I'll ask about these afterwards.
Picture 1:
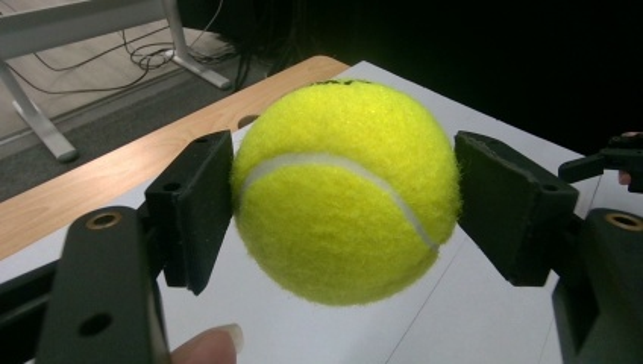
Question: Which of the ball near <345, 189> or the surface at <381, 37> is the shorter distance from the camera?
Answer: The ball near <345, 189>.

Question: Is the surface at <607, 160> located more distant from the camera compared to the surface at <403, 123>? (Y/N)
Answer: Y.

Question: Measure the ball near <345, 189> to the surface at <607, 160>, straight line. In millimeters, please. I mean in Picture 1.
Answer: ~373 millimeters.

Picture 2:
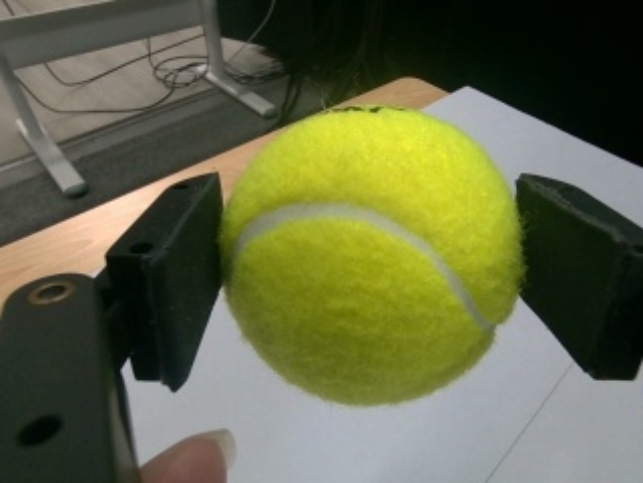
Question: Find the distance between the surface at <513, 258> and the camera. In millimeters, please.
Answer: ~77 millimeters.

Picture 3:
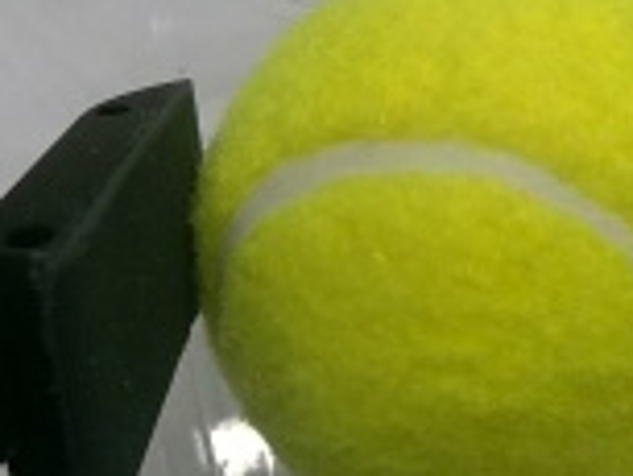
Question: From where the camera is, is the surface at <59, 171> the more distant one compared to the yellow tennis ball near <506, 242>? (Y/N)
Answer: Y.

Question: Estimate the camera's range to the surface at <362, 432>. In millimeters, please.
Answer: ~72 millimeters.

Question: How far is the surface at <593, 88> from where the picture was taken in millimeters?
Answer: ~65 millimeters.

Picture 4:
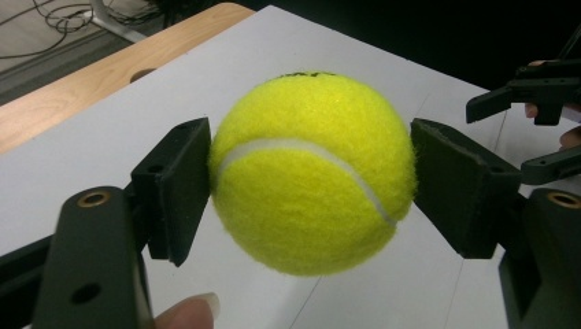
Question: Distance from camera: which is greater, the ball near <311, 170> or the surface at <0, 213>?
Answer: The surface at <0, 213>.

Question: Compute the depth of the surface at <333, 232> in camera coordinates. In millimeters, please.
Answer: ~69 millimeters.

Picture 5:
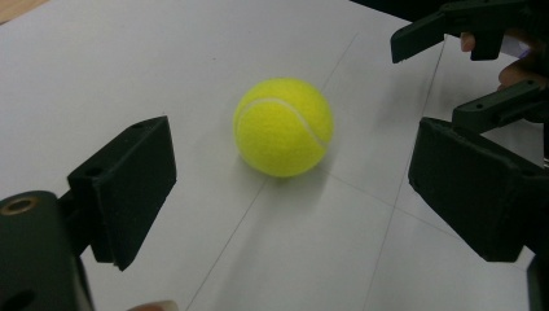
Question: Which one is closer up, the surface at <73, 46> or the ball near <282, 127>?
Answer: The ball near <282, 127>.

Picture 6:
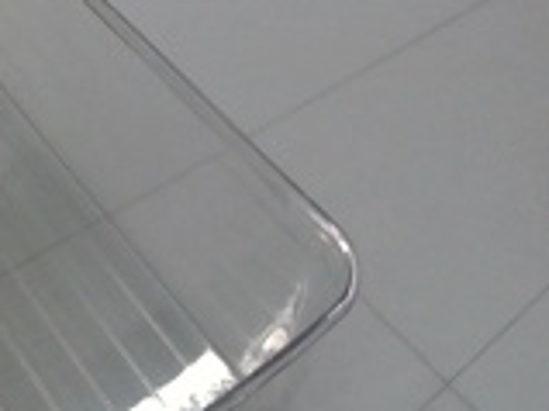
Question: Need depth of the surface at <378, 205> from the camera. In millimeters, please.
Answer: ~220 millimeters.

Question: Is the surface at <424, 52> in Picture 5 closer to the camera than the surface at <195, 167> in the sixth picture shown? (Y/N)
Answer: N.

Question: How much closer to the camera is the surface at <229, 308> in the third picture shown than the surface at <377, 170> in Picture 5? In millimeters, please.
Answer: 145 millimeters.

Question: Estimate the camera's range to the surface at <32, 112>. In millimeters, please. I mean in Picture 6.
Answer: ~219 millimeters.

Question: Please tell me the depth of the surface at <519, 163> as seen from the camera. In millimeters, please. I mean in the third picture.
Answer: ~64 millimeters.

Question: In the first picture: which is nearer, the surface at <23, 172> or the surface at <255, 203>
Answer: The surface at <255, 203>.

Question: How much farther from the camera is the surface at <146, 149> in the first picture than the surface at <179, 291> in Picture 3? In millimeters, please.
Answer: 335 millimeters.

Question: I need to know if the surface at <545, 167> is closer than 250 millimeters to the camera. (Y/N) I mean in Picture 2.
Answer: N.

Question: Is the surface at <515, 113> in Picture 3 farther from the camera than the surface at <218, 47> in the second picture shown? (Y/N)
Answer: N.

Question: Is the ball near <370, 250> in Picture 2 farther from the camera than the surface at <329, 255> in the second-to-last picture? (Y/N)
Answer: N.

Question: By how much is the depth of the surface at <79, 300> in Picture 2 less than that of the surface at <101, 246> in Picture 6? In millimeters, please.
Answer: 123 millimeters.

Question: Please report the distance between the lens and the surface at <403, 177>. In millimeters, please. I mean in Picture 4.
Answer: ~75 millimeters.

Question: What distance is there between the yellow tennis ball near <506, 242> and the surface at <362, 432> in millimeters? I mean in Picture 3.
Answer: ~20 millimeters.

